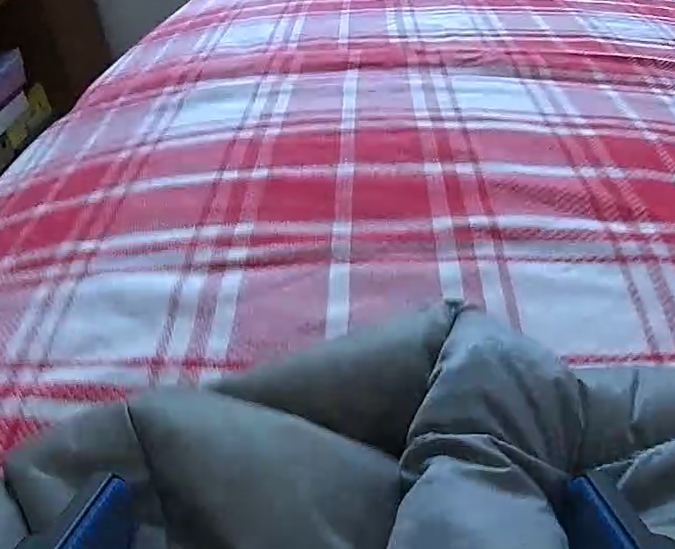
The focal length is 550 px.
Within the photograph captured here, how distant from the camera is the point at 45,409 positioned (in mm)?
165

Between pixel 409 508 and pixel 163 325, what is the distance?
0.12 m

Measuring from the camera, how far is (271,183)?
24.5cm

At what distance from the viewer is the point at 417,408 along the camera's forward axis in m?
0.12

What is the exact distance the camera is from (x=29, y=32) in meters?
1.47

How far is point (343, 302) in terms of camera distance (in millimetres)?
188

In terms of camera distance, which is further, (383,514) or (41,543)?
(383,514)

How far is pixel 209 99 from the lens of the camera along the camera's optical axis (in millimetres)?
333

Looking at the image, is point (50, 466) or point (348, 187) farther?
point (348, 187)

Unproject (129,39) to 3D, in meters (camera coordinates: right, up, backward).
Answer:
(-0.791, 0.911, -1.871)

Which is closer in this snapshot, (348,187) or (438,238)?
(438,238)

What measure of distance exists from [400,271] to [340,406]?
0.264ft

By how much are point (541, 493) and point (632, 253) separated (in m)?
0.13

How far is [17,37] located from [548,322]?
1873mm

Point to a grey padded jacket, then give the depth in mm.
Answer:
(340, 467), 112 mm

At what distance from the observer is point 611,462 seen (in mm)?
112

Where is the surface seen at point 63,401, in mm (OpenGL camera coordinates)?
(-93, -42, -167)

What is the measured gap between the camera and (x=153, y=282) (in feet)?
0.67
